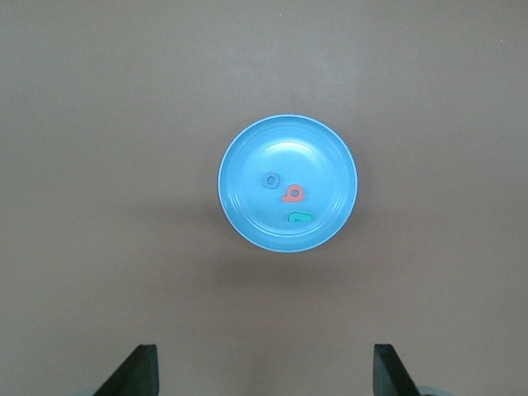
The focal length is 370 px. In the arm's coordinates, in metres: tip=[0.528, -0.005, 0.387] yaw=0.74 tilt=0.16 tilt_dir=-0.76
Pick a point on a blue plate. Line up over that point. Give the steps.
Blue plate: at (288, 183)
Spot straight below the gripper: (279, 190)
Error right in the picture ≈ 0.013 m
Error up in the picture ≈ 0.010 m
Picture right, in the arm's axes = (cos(yaw), sin(yaw)) = (cos(0.74), sin(0.74)) = (0.738, 0.674)
Picture up, in the arm's axes = (-sin(yaw), cos(yaw)) = (-0.674, 0.738)
Move = error right · picture right + error up · picture up = 0.013 · (0.738, 0.674) + 0.010 · (-0.674, 0.738) = (0.003, 0.016) m
Goal = tip + move = (0.528, -0.005) + (0.003, 0.016) = (0.531, 0.011) m
Length of the move = √(0.003² + 0.016²) = 0.016 m
Already lined up (within 0.02 m)? 0.016 < 0.02, so yes
